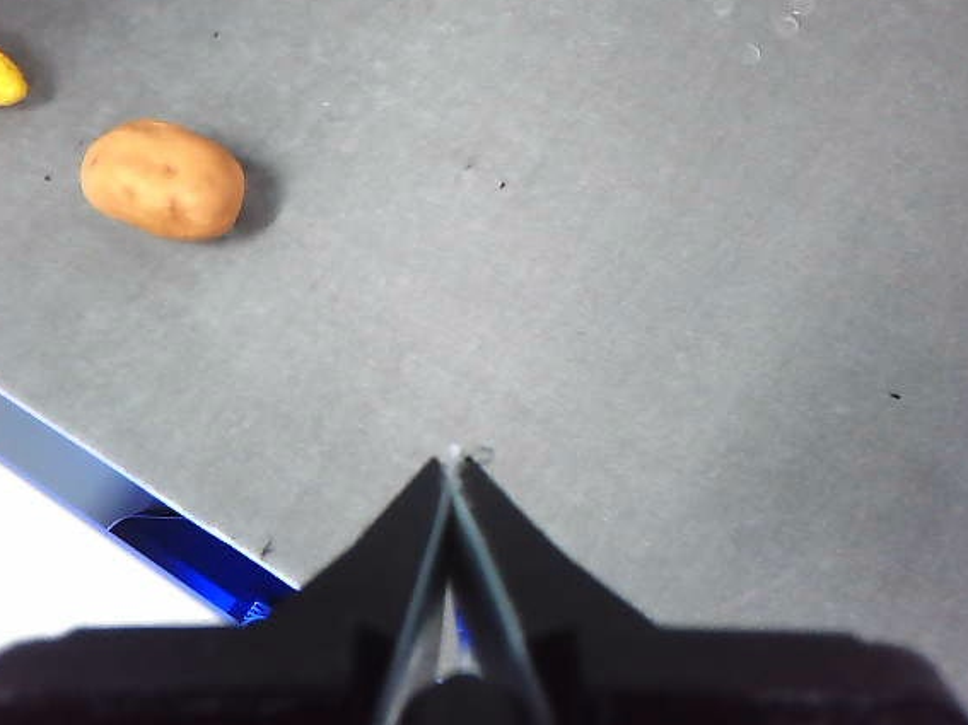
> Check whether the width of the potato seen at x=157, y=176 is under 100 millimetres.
Yes
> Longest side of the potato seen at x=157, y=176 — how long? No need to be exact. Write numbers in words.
Eighty-eight millimetres
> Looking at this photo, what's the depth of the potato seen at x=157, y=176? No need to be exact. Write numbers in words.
Four hundred eleven millimetres
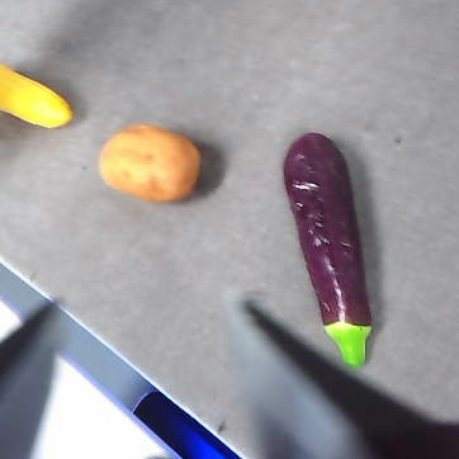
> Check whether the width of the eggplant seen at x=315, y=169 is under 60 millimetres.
Yes
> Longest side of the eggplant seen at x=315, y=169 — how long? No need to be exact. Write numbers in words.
One hundred sixty-six millimetres
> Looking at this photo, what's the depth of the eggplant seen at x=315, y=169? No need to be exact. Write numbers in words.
Four hundred eleven millimetres
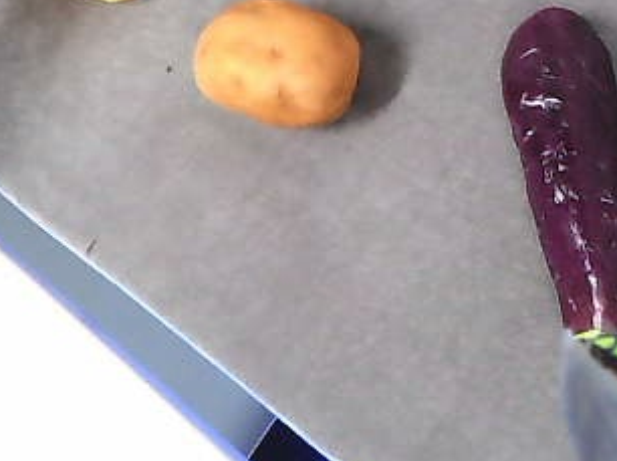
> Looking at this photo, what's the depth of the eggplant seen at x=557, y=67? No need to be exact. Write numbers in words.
Three hundred eighty-four millimetres
